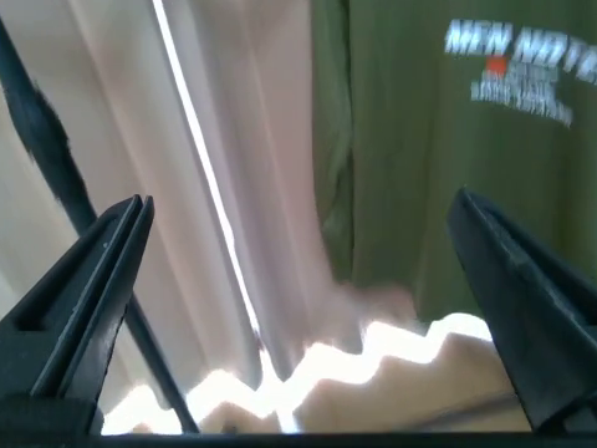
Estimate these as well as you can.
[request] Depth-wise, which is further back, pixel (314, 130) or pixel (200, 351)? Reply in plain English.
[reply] I think pixel (200, 351).
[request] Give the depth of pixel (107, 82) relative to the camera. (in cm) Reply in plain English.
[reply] About 49.9 cm.
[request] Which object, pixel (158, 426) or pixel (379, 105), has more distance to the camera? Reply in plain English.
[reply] The more distant is pixel (158, 426).
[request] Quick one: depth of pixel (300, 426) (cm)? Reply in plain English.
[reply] The depth is 87.1 cm.
